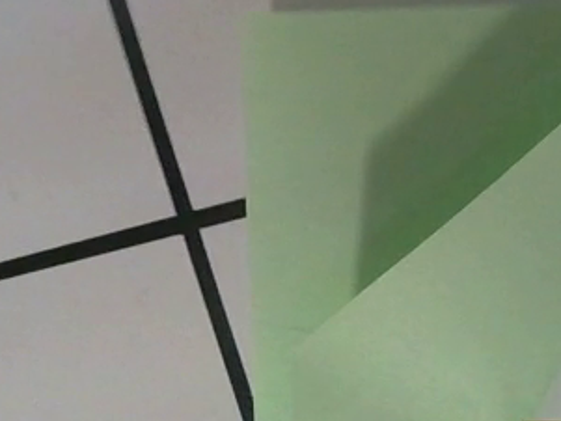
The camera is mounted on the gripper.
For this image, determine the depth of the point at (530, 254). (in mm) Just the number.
137

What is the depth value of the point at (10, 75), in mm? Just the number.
154

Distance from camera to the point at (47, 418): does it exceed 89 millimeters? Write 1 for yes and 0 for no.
1

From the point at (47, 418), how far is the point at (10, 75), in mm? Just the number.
78

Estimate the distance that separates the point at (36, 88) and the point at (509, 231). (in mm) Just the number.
100

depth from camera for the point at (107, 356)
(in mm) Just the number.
163

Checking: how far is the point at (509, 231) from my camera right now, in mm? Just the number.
137

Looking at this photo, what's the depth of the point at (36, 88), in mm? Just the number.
153

